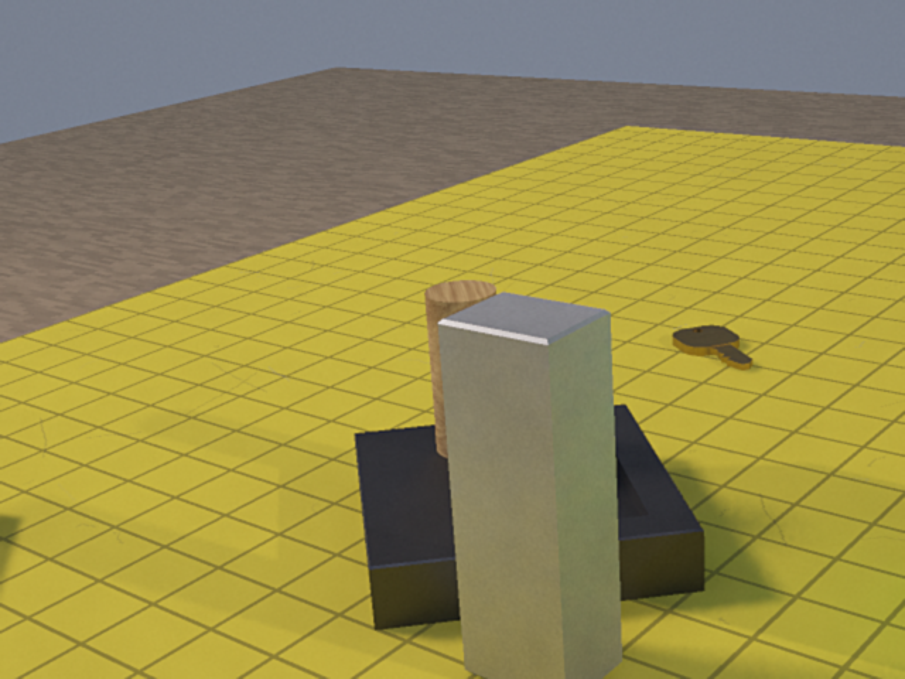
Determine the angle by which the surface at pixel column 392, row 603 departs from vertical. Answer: 0°.
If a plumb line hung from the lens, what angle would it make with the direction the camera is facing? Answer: 71°.
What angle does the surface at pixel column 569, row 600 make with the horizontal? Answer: 90°.
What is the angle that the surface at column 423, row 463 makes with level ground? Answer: 0°.
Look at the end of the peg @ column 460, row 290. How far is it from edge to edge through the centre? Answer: 2.0 cm.
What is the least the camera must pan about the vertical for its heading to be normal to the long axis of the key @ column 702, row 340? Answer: 73°.
